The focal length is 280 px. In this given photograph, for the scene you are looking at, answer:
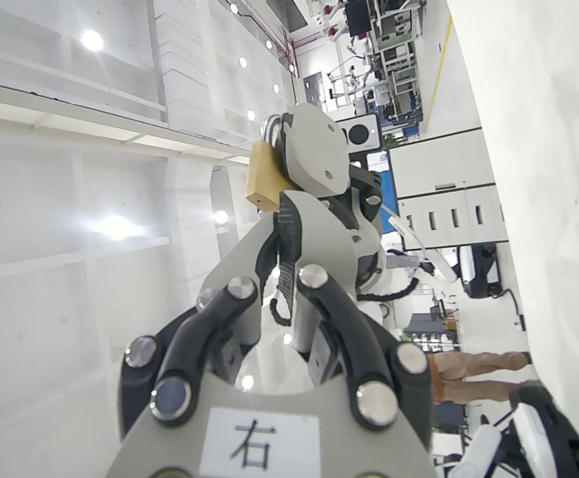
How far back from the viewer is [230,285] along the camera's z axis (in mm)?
84

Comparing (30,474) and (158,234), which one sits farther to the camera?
(158,234)

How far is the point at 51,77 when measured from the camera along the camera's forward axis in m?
2.069

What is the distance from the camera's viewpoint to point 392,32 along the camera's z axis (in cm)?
354.8

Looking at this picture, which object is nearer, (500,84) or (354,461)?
(354,461)

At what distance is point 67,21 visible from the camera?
217.4cm

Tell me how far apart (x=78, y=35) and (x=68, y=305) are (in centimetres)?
253.7

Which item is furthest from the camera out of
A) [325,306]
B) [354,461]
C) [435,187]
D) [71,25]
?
[71,25]

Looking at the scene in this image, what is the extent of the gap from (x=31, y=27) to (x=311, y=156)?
3.359 meters

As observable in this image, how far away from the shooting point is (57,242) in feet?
7.062

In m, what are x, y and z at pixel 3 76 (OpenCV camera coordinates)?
(-2.243, -1.260, 1.770)

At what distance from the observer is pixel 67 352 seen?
2.182 metres

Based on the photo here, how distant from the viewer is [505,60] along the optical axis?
10.48 inches

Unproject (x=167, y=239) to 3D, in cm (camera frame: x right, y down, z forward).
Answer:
(-135.9, -0.7, 310.7)

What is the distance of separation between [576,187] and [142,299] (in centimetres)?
320.2

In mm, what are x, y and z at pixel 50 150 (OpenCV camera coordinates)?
(-1998, -732, 2073)

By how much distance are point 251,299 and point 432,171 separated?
1444 millimetres

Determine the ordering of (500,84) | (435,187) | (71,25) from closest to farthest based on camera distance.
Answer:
(500,84), (435,187), (71,25)

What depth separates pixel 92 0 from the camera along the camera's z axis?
2.369 m

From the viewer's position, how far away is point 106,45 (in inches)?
99.20

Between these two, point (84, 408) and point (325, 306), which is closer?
point (325, 306)

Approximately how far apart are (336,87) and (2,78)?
4601 millimetres

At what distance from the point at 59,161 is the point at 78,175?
187 millimetres
